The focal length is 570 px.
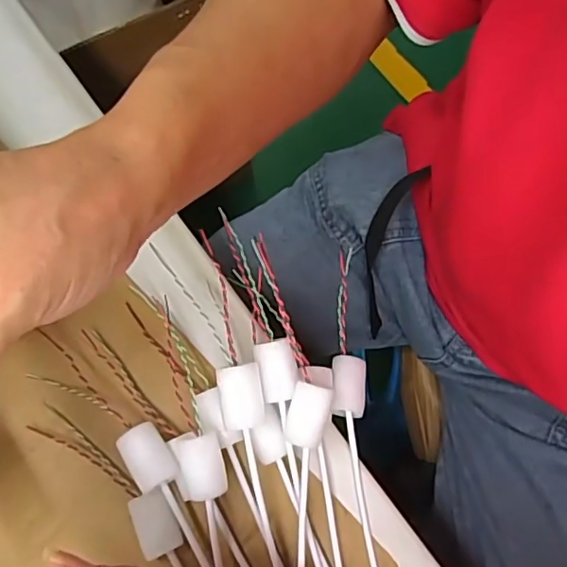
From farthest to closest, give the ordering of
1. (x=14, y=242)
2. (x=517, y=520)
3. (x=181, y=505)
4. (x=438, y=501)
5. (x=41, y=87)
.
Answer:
(x=438, y=501)
(x=517, y=520)
(x=41, y=87)
(x=181, y=505)
(x=14, y=242)

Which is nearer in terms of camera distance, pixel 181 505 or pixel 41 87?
pixel 181 505

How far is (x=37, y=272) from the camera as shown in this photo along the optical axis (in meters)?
0.176

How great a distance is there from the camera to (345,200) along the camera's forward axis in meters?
0.505

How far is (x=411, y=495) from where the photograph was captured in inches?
32.22

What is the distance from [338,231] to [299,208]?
0.137ft

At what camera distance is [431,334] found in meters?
0.500

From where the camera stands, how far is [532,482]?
1.511 ft

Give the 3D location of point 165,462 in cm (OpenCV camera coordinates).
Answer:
(-6.2, 9.5, 30.5)

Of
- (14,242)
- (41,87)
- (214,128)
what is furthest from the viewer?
(41,87)

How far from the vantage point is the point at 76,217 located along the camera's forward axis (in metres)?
0.186

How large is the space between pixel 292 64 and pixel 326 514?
0.796ft

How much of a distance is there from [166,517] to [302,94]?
0.778 ft

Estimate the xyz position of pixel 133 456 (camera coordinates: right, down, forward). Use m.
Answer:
(-0.079, 0.091, 0.302)

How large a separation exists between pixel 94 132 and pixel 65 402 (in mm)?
187

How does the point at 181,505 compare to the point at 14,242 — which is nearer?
the point at 14,242

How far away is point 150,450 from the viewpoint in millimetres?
305

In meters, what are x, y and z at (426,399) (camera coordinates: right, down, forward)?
(0.157, 0.127, 0.625)

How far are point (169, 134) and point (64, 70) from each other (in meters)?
0.239

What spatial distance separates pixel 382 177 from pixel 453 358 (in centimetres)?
17.2

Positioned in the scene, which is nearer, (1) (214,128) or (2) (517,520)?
(1) (214,128)

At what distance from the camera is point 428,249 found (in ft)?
1.525

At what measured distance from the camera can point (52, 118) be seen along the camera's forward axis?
0.409 meters
